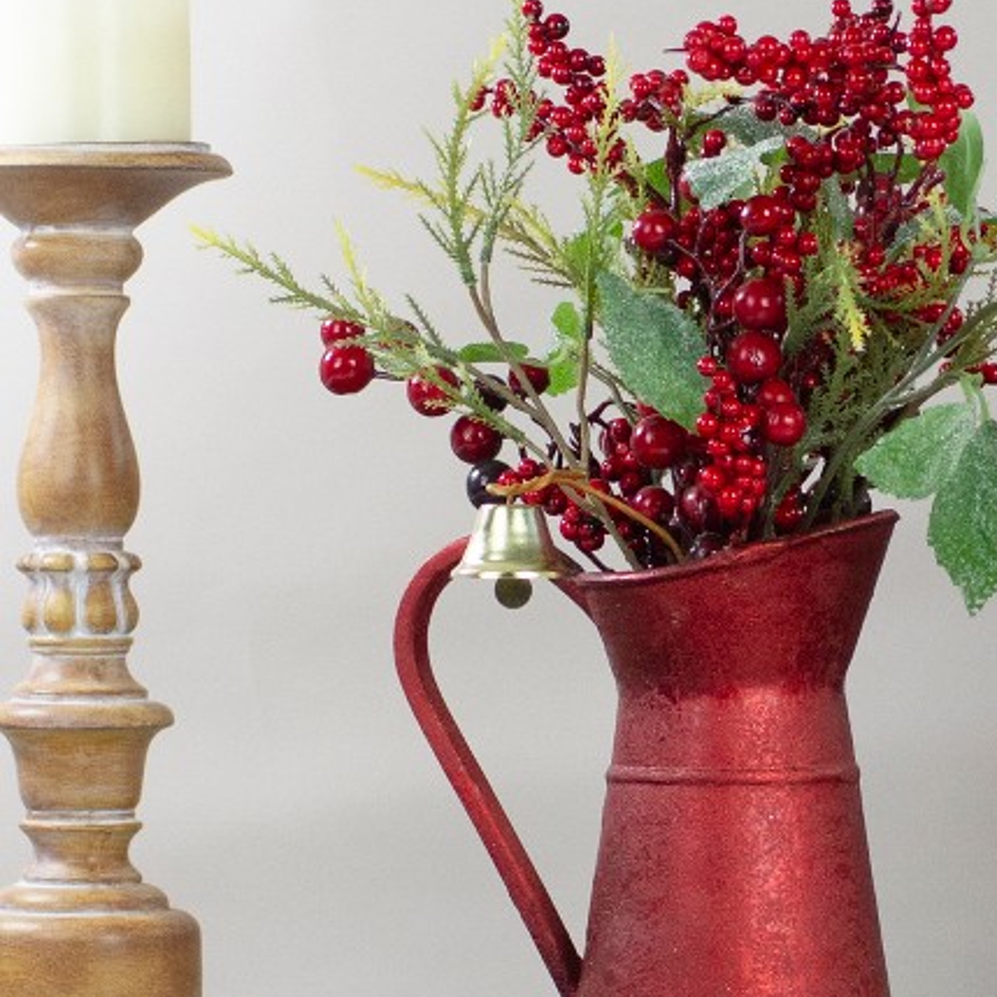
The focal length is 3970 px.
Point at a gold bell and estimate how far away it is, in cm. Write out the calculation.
Location: (512, 551)
Opposite edges: (472, 531), (568, 575)
Size in pixels = sqrt((568 - 472)^2 + (575 - 531)^2) = 106 px
Real size: about 3.2 cm
Depth = focal length * real size / size in pixels = 3970 * 3.2 / 106 = 119.8 cm
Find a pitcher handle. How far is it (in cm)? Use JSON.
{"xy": [475, 775], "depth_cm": 123.5}
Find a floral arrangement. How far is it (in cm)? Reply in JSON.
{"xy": [737, 291], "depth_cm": 115.8}
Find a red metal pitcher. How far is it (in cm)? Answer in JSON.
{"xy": [712, 861], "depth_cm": 117.5}
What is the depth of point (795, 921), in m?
1.176
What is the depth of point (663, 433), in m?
1.168
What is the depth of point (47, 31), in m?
1.288
